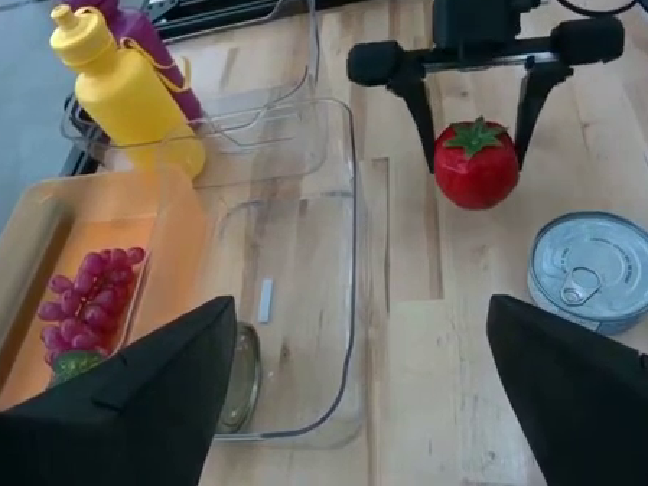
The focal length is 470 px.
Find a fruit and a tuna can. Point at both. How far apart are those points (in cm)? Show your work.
Fruit: at (474, 146), depth ≈ 34.2 cm
Tuna can: at (596, 268), depth ≈ 32.1 cm
Difference in the image plane ≈ 11.8 cm
Depth difference = 34.2 − 32.1 = 2.1 cm
Straight-line distance = √(difference in the image plane² + depth difference²) = √(11.8² + 2.1²) = 12.0 cm
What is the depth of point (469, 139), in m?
0.35
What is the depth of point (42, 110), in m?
2.39
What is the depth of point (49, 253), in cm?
49.8
